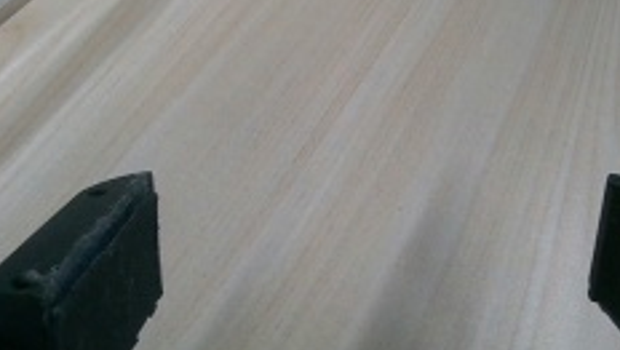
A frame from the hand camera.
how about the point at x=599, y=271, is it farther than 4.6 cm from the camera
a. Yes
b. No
a.
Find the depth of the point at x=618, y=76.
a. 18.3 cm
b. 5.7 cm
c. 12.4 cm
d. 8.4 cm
a.
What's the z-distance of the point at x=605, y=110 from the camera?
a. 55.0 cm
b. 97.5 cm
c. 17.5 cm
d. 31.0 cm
c.
